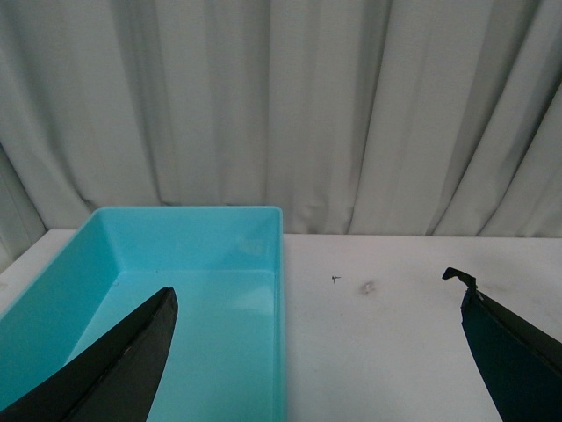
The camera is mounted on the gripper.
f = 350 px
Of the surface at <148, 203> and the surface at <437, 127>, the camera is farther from the surface at <148, 203>.
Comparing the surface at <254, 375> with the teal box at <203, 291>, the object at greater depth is the teal box at <203, 291>.
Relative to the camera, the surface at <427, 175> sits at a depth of 19.9 in.
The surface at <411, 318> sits 17.0 in from the camera.
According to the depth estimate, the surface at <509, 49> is 16.6 in from the camera.
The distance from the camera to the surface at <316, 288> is 18.6 in.
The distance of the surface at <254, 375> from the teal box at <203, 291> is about 5.7 in.
